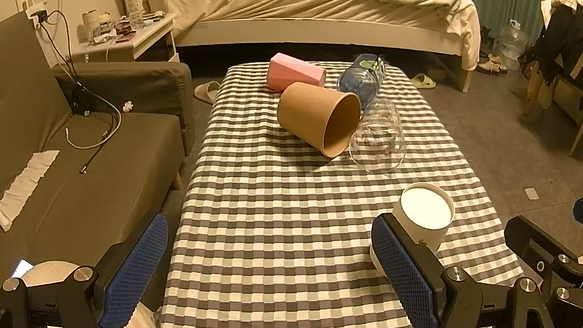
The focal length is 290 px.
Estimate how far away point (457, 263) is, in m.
0.239
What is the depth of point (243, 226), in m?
0.302
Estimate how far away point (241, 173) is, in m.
0.365
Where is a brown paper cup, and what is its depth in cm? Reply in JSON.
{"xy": [321, 116], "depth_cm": 34.3}
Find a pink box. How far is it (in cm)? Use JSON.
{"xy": [285, 70], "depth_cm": 49.6}
